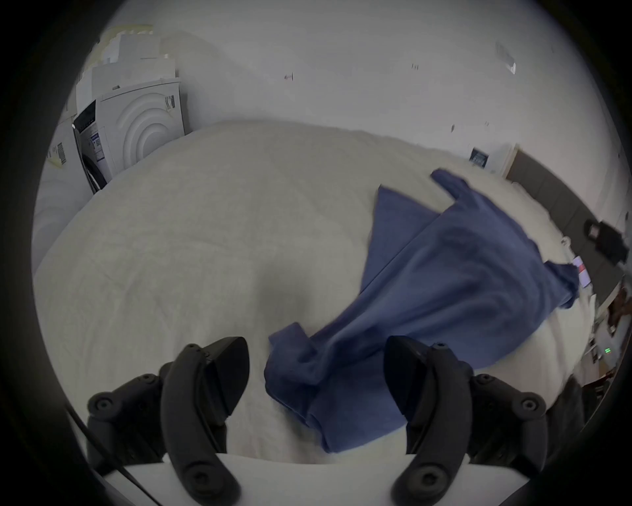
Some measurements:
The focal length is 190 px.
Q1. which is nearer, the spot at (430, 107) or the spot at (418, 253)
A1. Pretty sure it's the spot at (418, 253).

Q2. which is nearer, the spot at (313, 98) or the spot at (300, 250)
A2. Pretty sure it's the spot at (300, 250).

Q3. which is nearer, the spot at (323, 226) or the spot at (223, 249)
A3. Pretty sure it's the spot at (223, 249).

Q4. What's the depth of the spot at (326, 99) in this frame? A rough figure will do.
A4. Depth: 75cm.

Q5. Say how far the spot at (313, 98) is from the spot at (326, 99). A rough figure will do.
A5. approx 6cm

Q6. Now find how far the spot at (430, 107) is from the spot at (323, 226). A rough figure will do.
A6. Around 112cm, point to point.

